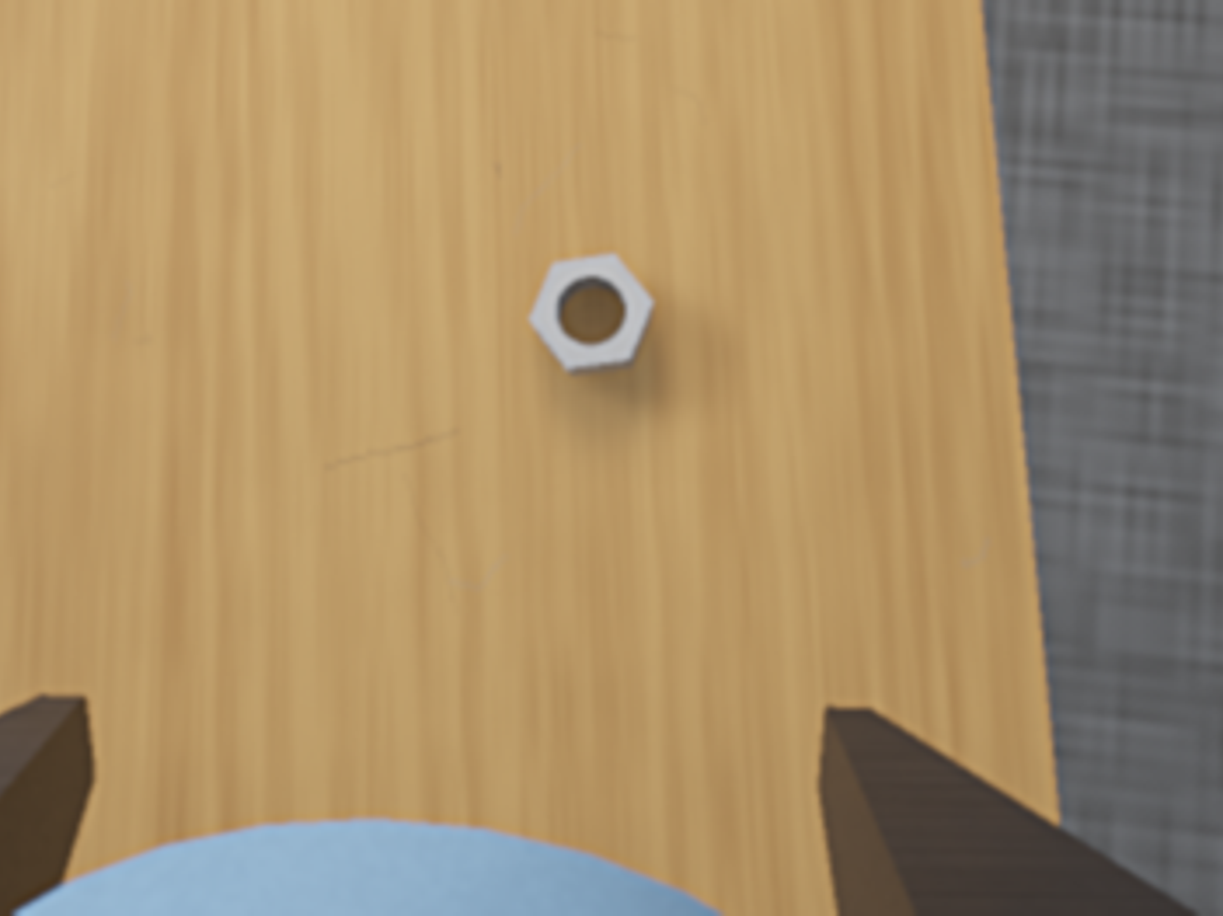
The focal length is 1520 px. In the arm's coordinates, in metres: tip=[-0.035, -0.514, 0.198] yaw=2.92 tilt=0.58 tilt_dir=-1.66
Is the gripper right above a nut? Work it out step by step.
Nut: at (573, 283)
Where the gripper would land: (557, 689)
Error right in the image ≈ 0.002 m
Error up in the image ≈ 0.071 m
Image right, in the arm's axes = (cos(yaw), sin(yaw)) = (cos(2.92), sin(2.92)) = (-0.976, 0.220)
Image up, in the arm's axes = (-sin(yaw), cos(yaw)) = (-0.220, -0.976)
Move = error right × image right + error up × image up = 0.002 × (-0.976, 0.220) + 0.071 × (-0.220, -0.976) = (-0.018, -0.069) m
New position = tip + move = (-0.035, -0.514) + (-0.018, -0.069) = (-0.053, -0.583) m
Distance to move = √((-0.018)² + (-0.069)²) = 0.071 m
Lined up (within 0.02 m)? 0.071 ≥ 0.02, so no
